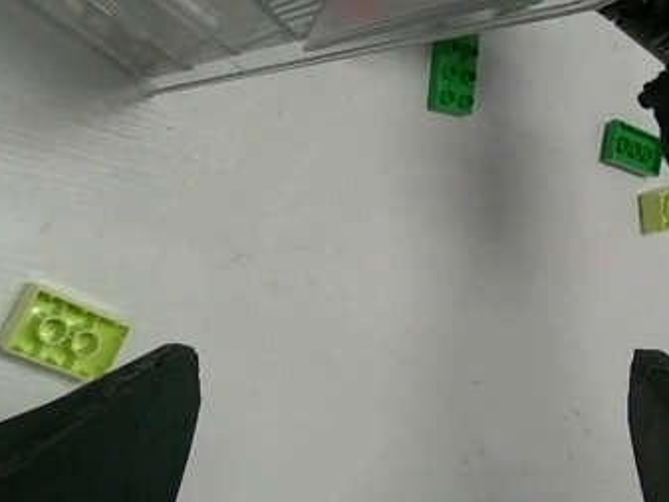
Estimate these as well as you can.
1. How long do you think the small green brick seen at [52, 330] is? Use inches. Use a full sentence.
The real-world length of the small green brick seen at [52, 330] comes to approximately 2 inches.
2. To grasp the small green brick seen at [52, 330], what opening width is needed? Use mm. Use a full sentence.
The breadth of the small green brick seen at [52, 330] is about 33 millimeters.
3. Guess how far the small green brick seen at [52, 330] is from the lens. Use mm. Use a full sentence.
In this image, the depth of the small green brick seen at [52, 330] is roughly 362 millimeters.
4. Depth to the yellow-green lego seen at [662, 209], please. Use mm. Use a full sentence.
From the lens, the yellow-green lego seen at [662, 209] is about 644 millimeters away.
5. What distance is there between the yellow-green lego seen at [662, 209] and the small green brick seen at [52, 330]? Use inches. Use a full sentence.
The direct distance between the yellow-green lego seen at [662, 209] and the small green brick seen at [52, 330] works out to 18 inches.
